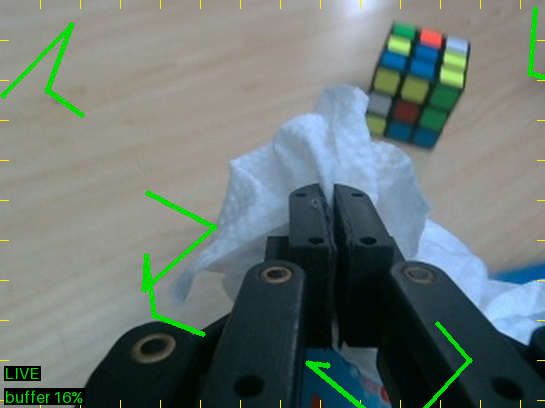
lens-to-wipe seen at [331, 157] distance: 5in
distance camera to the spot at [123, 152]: 10in
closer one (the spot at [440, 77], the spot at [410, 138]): the spot at [440, 77]
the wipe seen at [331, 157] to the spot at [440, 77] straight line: 6in
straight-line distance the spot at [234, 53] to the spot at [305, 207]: 10in
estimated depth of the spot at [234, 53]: 13in
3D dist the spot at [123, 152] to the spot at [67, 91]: 3in
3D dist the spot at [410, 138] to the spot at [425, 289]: 9in
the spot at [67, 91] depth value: 11in
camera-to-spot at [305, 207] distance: 4in
